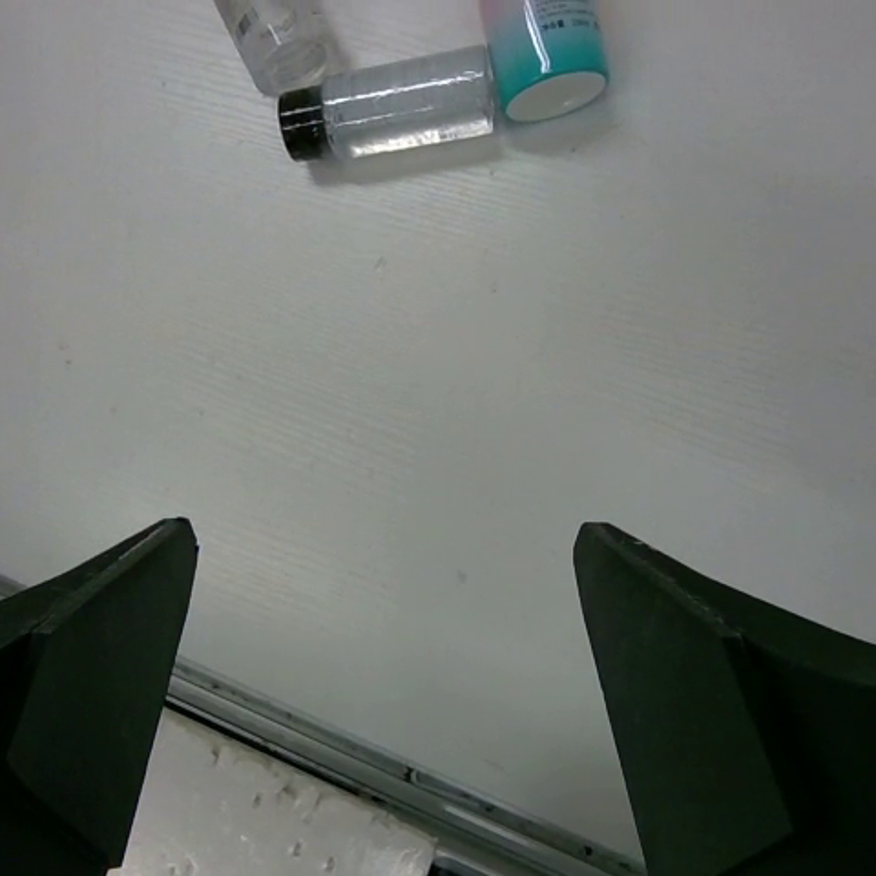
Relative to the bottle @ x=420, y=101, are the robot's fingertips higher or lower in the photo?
Lower.

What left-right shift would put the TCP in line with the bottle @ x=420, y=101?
1.5 centimeters right.

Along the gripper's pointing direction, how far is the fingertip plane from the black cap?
About 21.9 centimeters.

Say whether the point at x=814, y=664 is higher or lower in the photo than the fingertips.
Lower.

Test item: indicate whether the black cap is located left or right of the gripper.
Left.

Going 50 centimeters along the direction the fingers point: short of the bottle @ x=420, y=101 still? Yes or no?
No.

